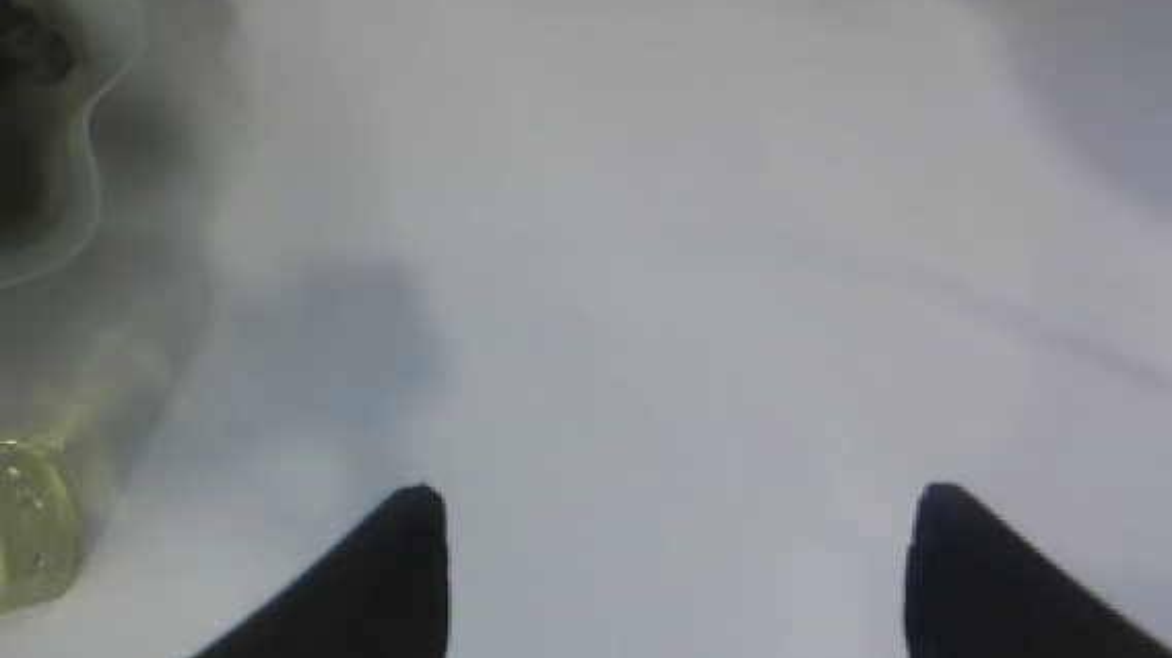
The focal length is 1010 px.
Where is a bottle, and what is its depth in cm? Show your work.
Position in the image: (31, 539)
Edge pixels: (43, 440), (43, 601)
Size in the image = 601 - 440 = 161 px
Actual size ≈ 5.6 cm
Depth = focal length · actual size / size in the image = 1010 · 5.6 / 161 = 35.1 cm
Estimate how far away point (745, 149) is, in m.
0.402
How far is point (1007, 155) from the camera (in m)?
0.410
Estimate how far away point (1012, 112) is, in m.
0.413
